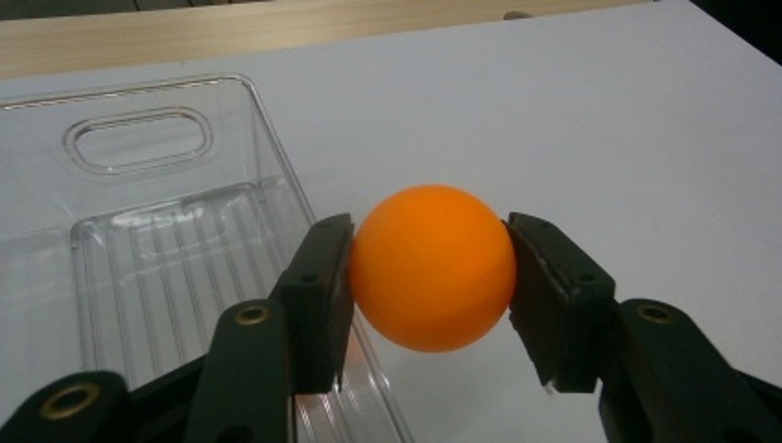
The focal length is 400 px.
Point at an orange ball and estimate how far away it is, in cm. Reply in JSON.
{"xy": [432, 259], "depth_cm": 7.0}
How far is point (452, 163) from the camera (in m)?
0.27
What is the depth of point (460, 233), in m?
0.07
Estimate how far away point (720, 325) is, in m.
0.24
